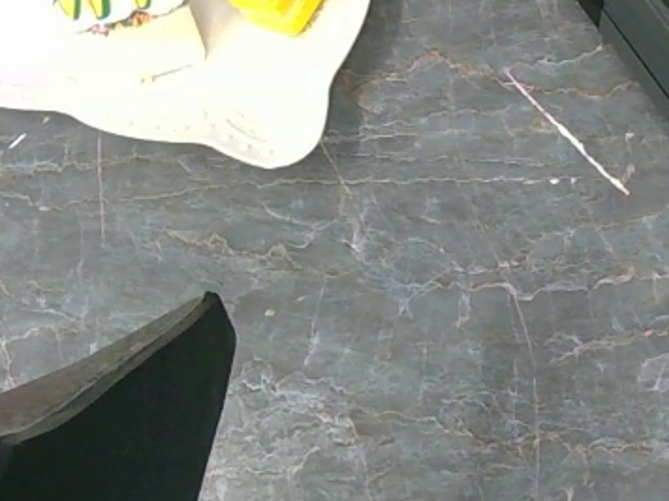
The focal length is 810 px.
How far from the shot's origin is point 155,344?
12.1 centimetres

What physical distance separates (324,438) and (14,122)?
172 millimetres

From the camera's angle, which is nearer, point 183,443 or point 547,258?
point 183,443

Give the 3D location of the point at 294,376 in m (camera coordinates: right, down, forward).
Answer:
(-0.013, 0.044, 0.290)

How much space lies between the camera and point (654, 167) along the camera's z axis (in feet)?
0.96

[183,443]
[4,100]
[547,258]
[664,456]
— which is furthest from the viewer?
[4,100]

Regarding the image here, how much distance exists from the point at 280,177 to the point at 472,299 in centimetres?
8.6

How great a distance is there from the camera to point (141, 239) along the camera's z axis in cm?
31.3

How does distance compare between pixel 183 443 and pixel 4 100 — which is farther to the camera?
pixel 4 100

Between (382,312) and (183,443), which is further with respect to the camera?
(382,312)

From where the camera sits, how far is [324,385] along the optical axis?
288 millimetres

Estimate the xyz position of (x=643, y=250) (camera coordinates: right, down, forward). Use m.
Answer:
(0.113, 0.000, 0.284)

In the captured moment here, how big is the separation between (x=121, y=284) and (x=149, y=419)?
199 millimetres

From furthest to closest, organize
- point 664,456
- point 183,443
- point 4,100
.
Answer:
point 4,100 → point 664,456 → point 183,443

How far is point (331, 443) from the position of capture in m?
0.28

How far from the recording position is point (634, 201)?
0.949ft

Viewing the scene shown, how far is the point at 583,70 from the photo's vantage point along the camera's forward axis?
0.31 meters

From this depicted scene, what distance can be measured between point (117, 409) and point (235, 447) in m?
0.18

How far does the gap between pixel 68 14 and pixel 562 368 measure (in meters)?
0.21

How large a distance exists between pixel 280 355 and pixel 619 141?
0.487ft

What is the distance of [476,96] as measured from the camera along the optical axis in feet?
1.02

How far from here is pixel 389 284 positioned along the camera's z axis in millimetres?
294

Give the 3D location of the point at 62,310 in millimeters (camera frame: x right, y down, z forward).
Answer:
(-95, 21, 310)
